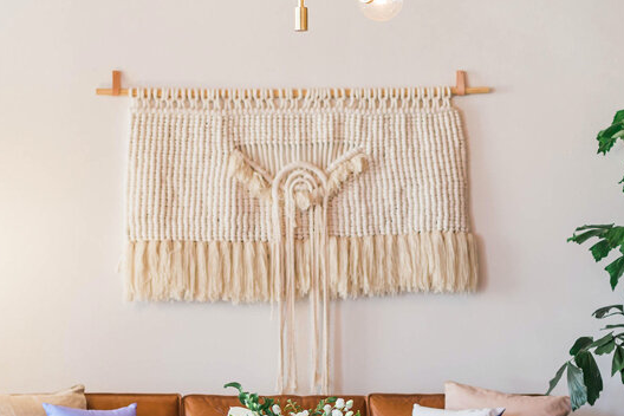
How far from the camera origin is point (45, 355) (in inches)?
211

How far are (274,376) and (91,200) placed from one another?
3.48ft

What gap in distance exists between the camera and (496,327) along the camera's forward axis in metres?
5.52

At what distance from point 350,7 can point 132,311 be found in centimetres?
159

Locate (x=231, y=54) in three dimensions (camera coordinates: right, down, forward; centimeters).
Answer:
(-34, -65, 559)

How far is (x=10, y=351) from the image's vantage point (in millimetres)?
5335

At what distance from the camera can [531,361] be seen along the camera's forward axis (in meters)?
5.52

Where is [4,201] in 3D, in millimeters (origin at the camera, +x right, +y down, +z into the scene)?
(-1278, -28, 5400)

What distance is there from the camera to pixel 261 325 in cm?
544

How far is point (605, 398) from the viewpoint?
18.1 feet

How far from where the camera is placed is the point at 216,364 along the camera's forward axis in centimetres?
541

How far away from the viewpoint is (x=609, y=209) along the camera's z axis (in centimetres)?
563

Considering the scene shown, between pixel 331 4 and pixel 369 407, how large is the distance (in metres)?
1.73

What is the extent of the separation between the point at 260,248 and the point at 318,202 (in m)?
0.31

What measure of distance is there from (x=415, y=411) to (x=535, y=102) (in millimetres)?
1520

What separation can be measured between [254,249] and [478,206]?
0.97 m

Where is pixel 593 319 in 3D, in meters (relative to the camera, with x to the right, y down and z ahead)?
(1.19, 0.48, 5.59)

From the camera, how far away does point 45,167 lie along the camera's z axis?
5445mm
